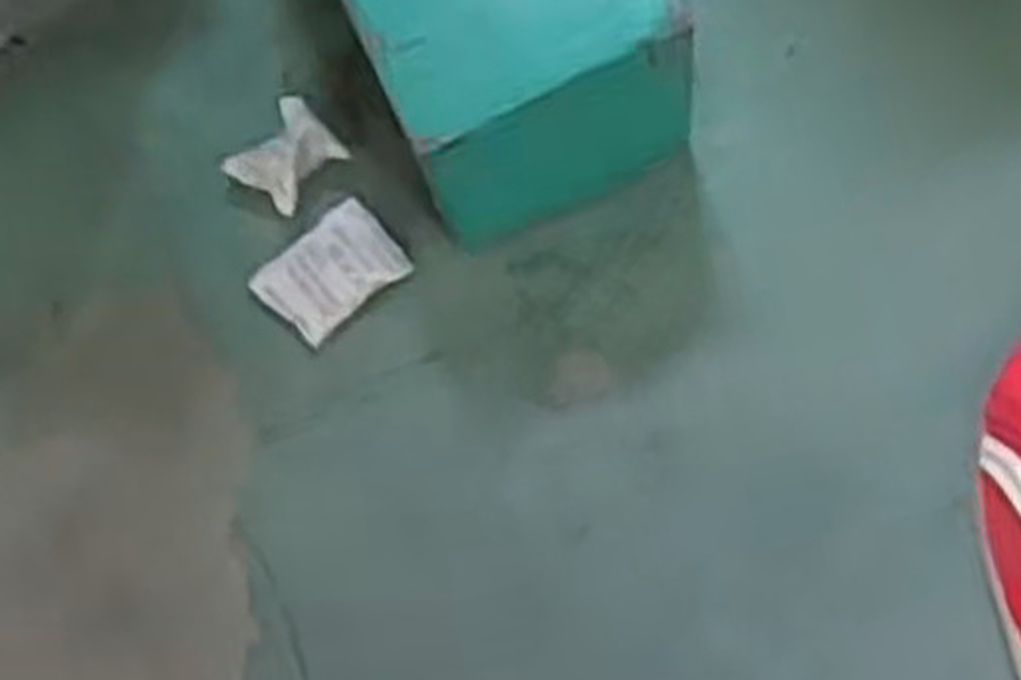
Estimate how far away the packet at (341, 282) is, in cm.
60.1
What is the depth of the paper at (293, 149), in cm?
60.2
